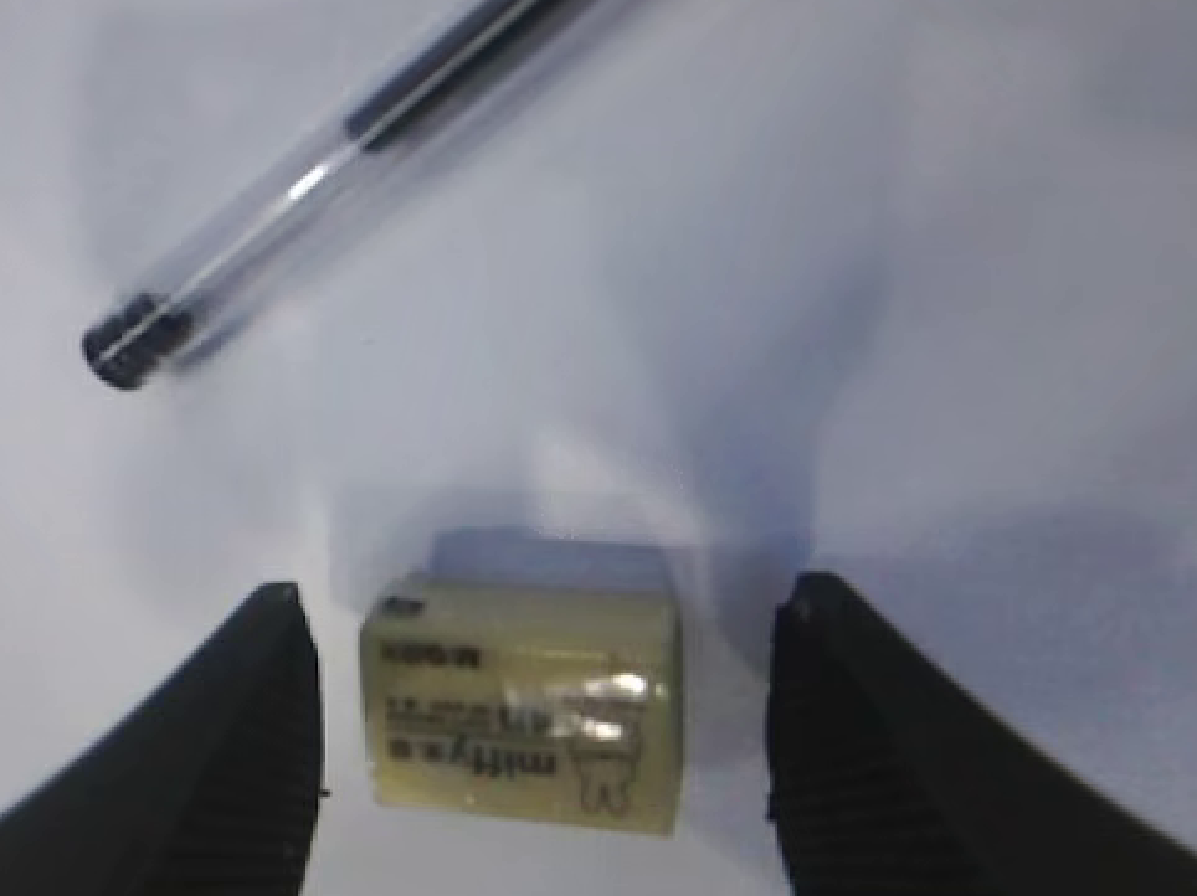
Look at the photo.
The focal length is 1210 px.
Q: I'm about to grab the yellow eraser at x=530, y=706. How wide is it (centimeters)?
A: 2.2cm
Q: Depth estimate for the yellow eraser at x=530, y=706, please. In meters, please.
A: 0.121m
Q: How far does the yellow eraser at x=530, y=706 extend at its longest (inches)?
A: 1.3in
